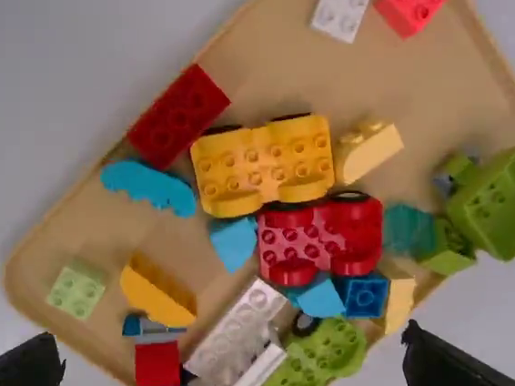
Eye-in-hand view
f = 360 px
<question>Am I, at my fingertips, closer than 30 cm to the pale yellow brick located at (369, 153)? Return a boolean.</question>
<answer>True</answer>
<question>What's the straight-line gap from fingertip to the orange-yellow curved brick located at (156, 293)? I need it in centimeters. Reply in plain English.</question>
<answer>Around 16.1 cm to the orange-yellow curved brick located at (156, 293).</answer>
